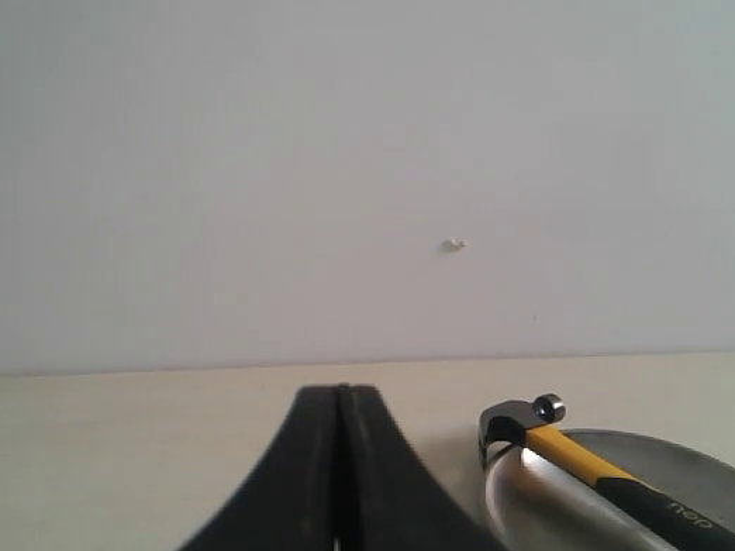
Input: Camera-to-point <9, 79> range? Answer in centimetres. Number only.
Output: 57.1
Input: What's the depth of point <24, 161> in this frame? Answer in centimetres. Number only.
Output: 59.8
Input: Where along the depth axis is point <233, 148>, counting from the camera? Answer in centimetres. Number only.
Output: 61.3
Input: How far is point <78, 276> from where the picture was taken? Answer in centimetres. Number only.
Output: 64.4
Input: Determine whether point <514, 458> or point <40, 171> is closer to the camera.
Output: point <514, 458>
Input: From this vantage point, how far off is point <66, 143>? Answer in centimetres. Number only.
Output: 59.6
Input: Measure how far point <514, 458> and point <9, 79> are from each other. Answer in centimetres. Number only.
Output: 50.9
